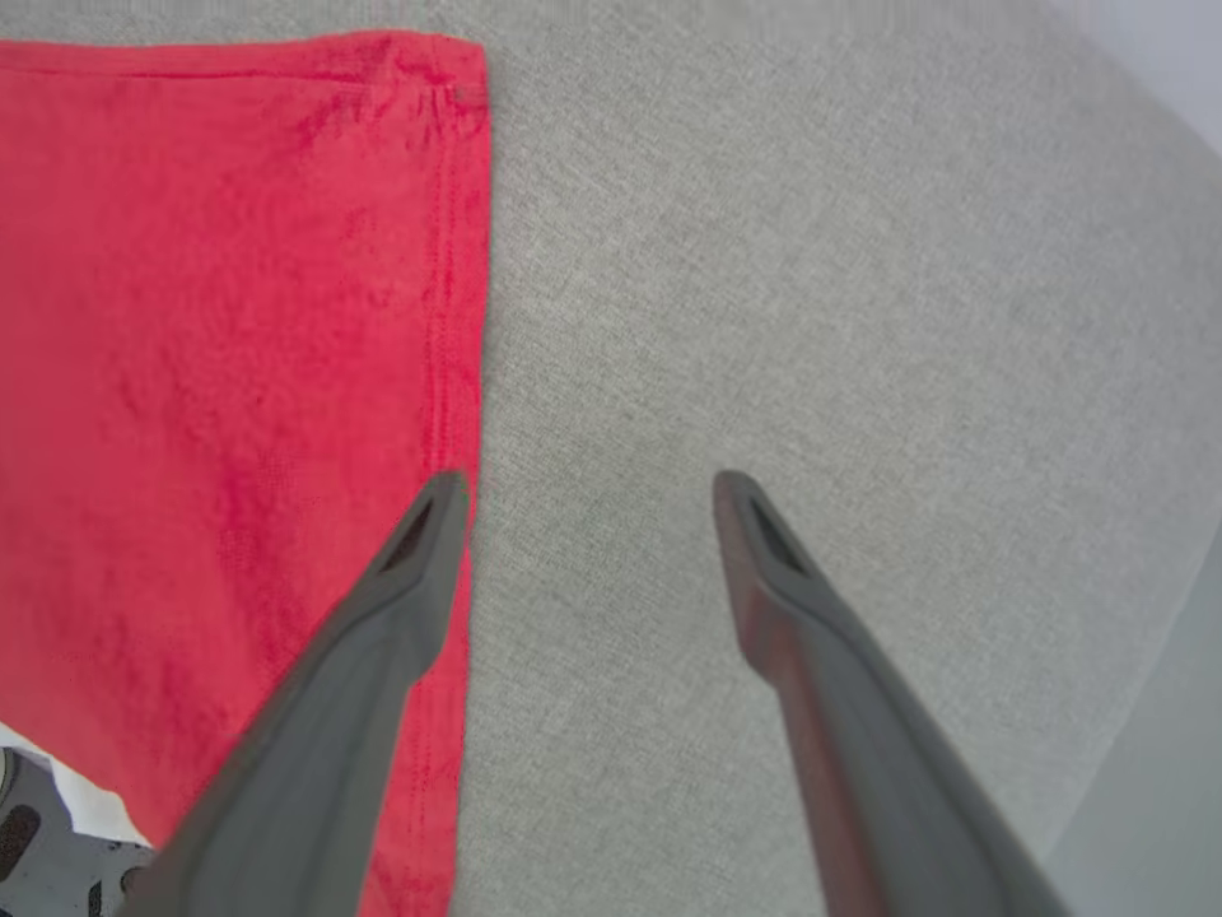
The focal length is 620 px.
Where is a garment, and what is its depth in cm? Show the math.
Location: (127, 250)
Edge pixels: (129, 49), (129, 813)
Size in the image = 813 - 49 = 764 px
True size ≈ 26.5 cm
Distance = focal length × true size / size in the image = 620 × 26.5 / 764 = 21.5 cm
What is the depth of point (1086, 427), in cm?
26.7
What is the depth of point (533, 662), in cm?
23.2
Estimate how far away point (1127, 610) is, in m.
0.275
